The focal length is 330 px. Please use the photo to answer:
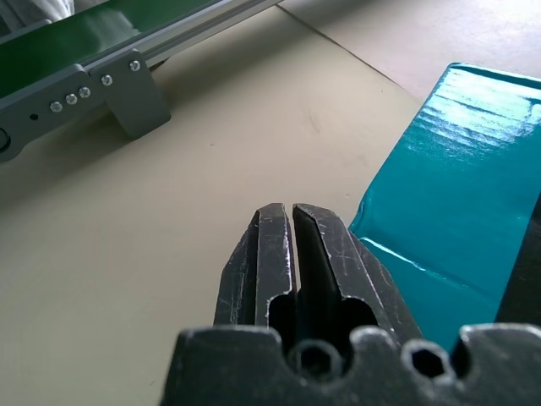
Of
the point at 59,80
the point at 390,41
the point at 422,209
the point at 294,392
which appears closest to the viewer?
the point at 294,392

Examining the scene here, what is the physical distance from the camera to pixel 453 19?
28.2 cm

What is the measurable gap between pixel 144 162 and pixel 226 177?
0.07 metres

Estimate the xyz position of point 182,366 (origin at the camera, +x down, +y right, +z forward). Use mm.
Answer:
(26, -13, 52)

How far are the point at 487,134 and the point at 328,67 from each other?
6.29 inches

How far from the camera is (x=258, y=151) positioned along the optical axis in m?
0.23

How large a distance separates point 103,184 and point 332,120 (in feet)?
0.55

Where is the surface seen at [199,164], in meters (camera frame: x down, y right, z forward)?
(-0.026, -0.046, 0.230)

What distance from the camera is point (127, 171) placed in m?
0.24

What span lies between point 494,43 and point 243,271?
29.4 cm

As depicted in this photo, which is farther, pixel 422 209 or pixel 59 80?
pixel 59 80

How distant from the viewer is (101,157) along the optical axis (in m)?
0.25

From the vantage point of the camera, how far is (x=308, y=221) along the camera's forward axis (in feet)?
0.27

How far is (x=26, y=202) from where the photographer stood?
23.5cm

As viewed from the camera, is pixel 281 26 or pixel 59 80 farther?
pixel 281 26

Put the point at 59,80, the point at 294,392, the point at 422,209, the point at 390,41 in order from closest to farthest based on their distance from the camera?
the point at 294,392 < the point at 422,209 < the point at 59,80 < the point at 390,41

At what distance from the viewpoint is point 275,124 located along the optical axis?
0.788ft

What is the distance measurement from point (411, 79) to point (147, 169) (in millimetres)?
202

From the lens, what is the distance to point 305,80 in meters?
0.26

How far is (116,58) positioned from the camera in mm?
216

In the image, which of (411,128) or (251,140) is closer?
(411,128)

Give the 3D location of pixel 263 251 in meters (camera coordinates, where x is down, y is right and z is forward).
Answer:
(0.010, -0.001, 0.070)

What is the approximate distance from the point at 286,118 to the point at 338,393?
0.21 m
